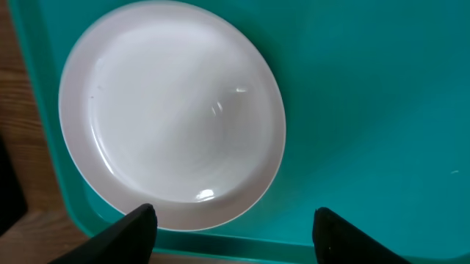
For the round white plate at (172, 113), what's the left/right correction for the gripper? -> Left 5.1 centimetres
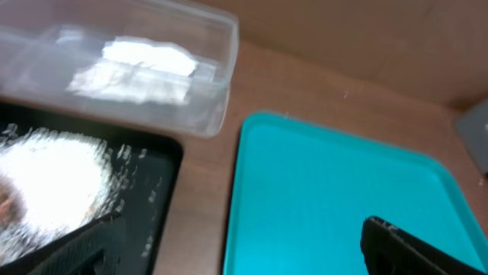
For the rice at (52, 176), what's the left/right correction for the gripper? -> Left 22.0 centimetres
